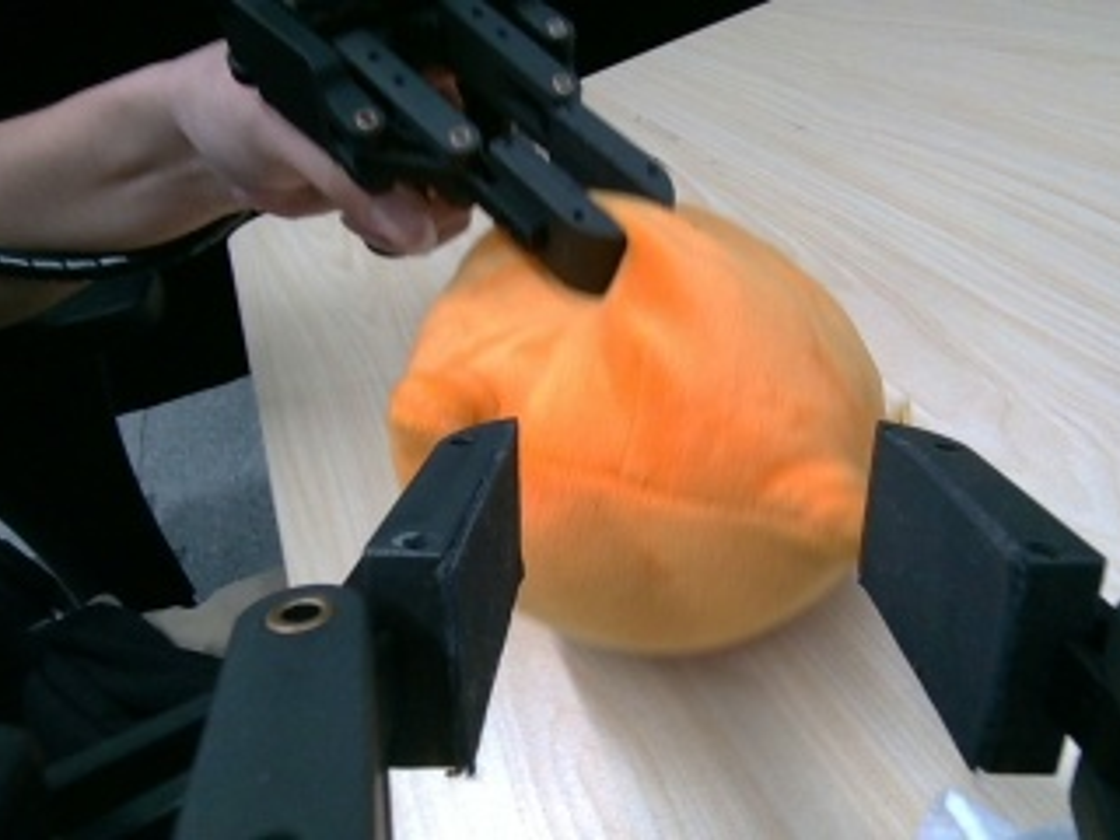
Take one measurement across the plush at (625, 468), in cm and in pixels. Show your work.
True size ≈ 10.6 cm
Opposite edges: (596, 645), (669, 210)
Size in pixels = sqrt((669 - 596)^2 + (645 - 210)^2) = 441 px
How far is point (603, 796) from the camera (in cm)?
19.8
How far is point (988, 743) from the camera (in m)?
0.075
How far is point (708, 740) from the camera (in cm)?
20.3
